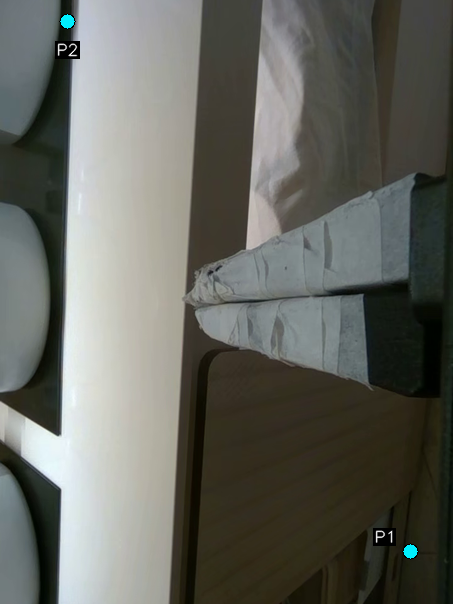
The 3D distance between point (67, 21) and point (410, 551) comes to 138.6 cm.
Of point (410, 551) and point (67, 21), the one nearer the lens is point (67, 21).
